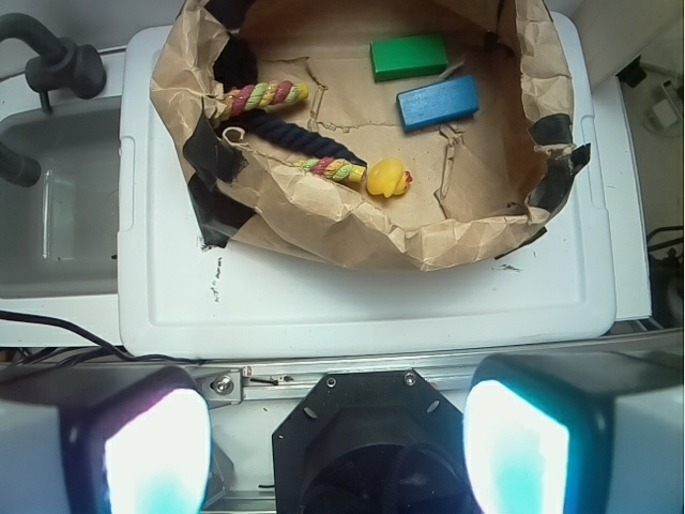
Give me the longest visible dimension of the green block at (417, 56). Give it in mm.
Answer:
63 millimetres
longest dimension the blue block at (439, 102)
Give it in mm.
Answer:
61 millimetres
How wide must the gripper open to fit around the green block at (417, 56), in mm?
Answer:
32 millimetres
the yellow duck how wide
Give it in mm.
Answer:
34 millimetres
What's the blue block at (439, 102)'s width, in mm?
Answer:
32 millimetres
